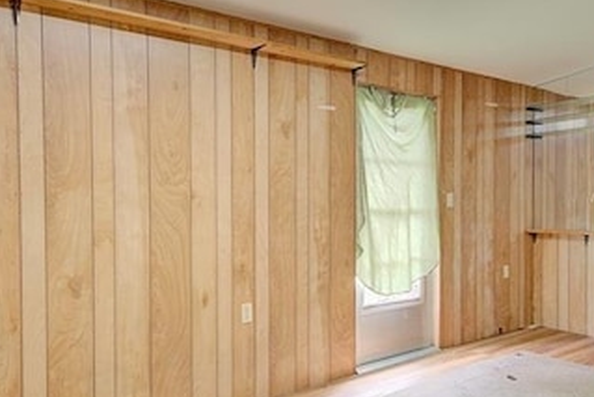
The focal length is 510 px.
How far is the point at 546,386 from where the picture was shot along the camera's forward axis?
3060 mm

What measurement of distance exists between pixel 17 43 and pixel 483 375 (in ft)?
10.5

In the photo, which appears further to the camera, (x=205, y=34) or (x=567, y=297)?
(x=567, y=297)

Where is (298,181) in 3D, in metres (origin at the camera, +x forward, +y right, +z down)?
(3.13, 0.02, -0.10)

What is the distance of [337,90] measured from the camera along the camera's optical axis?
3310 millimetres

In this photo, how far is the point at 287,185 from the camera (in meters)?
3.09

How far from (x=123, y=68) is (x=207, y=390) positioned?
1.73m

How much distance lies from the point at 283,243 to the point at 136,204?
2.97ft

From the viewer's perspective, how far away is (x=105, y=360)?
249 centimetres

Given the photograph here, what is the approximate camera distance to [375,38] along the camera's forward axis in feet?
10.7

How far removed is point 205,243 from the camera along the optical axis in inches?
110

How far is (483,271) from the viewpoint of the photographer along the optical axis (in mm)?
4227

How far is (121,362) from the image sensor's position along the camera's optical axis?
2535 millimetres

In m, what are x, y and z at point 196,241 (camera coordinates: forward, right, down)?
(2.76, -0.53, 0.23)

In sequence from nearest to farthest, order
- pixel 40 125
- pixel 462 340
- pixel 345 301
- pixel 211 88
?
pixel 40 125, pixel 211 88, pixel 345 301, pixel 462 340

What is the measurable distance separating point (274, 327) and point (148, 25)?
1785 millimetres

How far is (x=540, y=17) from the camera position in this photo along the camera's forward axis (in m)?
2.98

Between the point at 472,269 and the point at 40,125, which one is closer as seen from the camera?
the point at 40,125

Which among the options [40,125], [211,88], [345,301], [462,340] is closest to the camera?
[40,125]

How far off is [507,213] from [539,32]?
1.72m

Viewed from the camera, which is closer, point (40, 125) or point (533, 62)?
point (40, 125)

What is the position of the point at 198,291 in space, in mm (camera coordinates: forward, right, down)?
(2765, -523, 501)

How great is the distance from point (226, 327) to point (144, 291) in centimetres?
52
